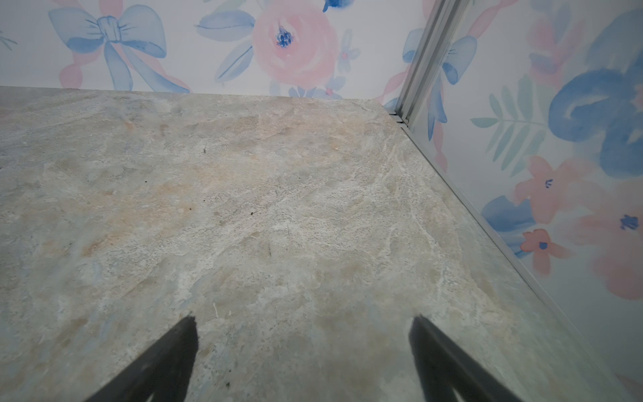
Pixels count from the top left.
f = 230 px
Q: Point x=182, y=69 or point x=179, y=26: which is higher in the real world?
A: point x=179, y=26
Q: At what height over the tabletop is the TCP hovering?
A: 3.0 inches
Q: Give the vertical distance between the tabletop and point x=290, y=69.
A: 1.5 inches
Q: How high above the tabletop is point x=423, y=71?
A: 2.3 inches
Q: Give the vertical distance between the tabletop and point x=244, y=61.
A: 1.8 inches
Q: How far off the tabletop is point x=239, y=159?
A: 0.0 inches
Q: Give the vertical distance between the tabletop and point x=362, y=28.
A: 4.1 inches
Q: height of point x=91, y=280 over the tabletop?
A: 0.0 inches
